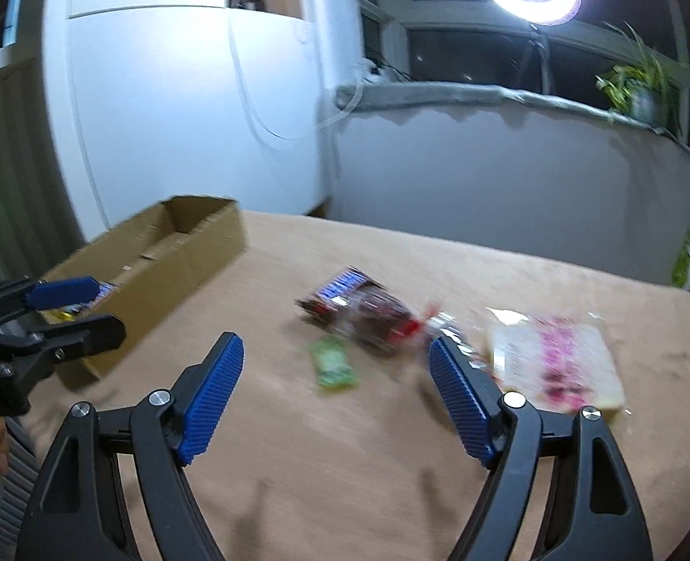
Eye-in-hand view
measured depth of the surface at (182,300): 281 millimetres.
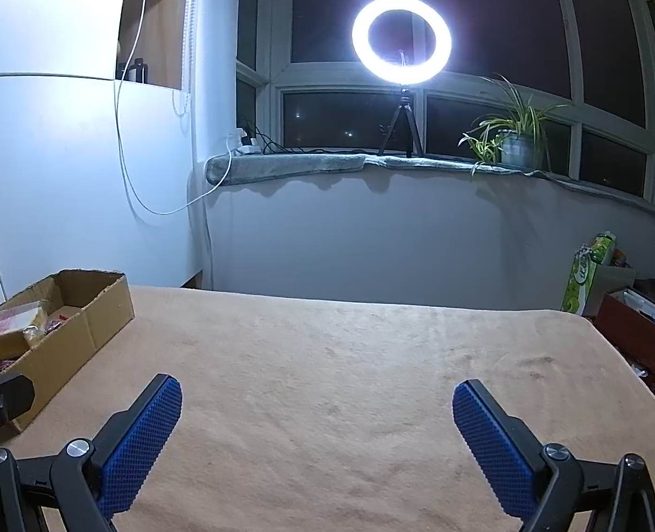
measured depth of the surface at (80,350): 284 millimetres.
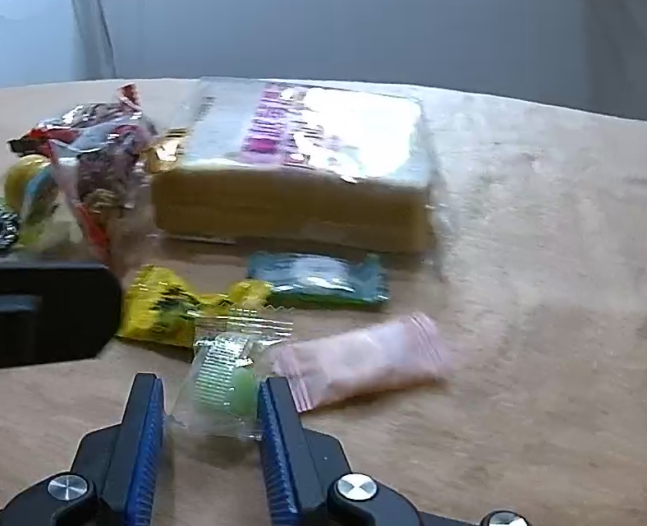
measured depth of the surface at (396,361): 141 millimetres.
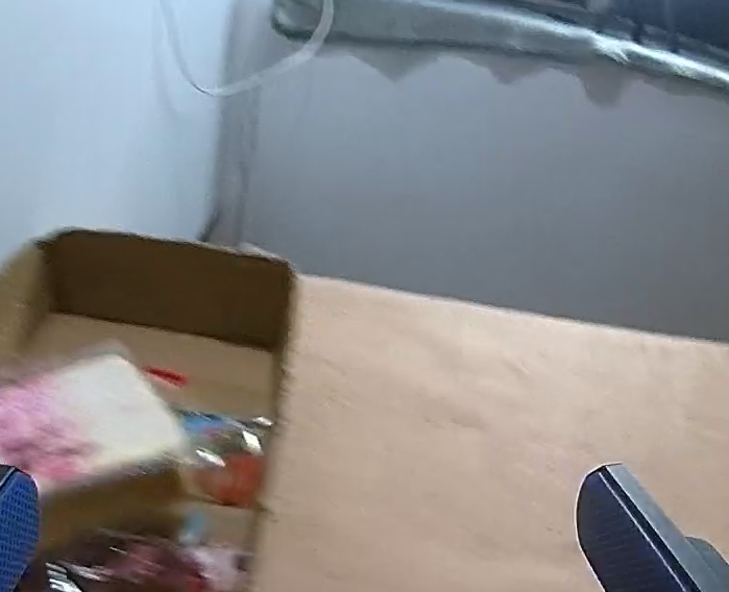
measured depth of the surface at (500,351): 440 millimetres.
